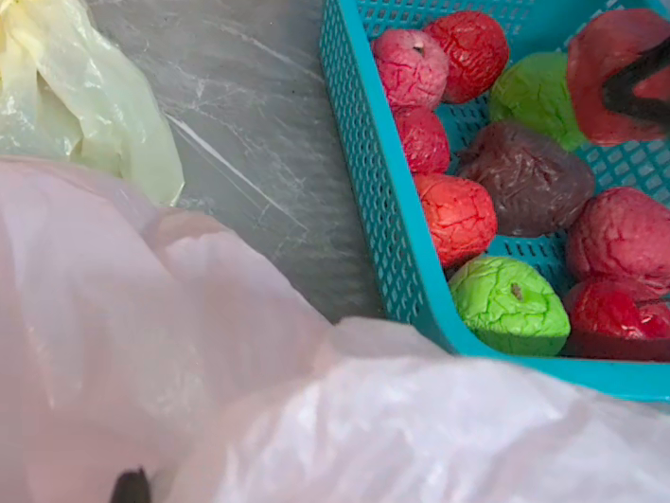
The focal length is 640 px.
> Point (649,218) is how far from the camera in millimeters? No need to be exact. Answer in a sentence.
The distance between the lens and point (649,218) is 471 mm.
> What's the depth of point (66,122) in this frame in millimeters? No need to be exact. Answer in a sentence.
In this image, the depth of point (66,122) is roughly 297 mm.
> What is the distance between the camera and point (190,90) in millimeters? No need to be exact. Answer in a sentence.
From where the picture was taken, point (190,90) is about 479 mm away.
